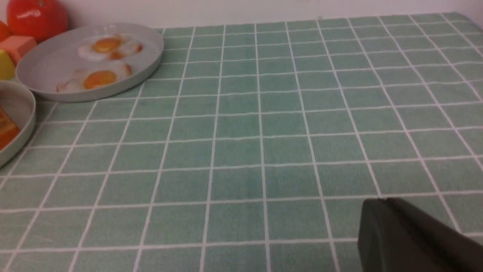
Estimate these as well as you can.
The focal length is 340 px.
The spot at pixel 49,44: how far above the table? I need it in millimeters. 22
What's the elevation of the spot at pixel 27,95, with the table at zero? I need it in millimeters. 19
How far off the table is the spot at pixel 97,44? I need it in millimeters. 16
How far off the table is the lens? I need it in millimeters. 231
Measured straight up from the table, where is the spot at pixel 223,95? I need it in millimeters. 0
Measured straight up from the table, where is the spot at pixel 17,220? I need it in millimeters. 0
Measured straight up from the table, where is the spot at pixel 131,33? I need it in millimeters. 15
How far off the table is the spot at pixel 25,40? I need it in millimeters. 39
